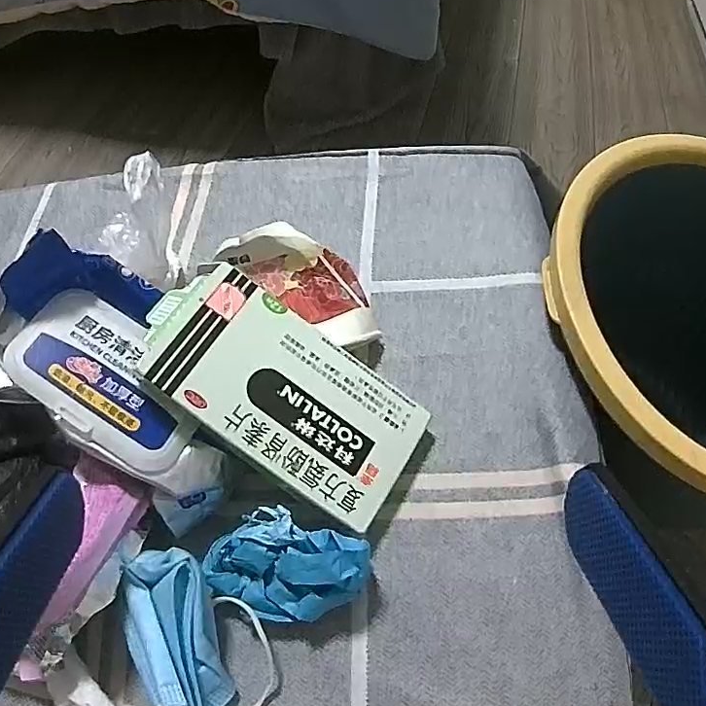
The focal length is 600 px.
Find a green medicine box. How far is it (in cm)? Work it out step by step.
Pixel: (294, 405)
Edges: (163, 309), (403, 477)
Size in pixels = √((403 - 163)² + (477 - 309)²) = 293 px
True size ≈ 13.2 cm
Distance from the camera = focal length · true size / size in pixels = 600 · 13.2 / 293 = 27.0 cm
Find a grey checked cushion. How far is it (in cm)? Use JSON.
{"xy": [469, 609], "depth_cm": 23.8}
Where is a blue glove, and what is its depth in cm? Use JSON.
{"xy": [289, 555], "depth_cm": 23.5}
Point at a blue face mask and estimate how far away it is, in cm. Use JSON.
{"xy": [177, 638], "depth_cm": 22.4}
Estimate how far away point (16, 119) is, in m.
0.874
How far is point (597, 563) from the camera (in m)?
0.092
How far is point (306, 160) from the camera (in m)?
0.408
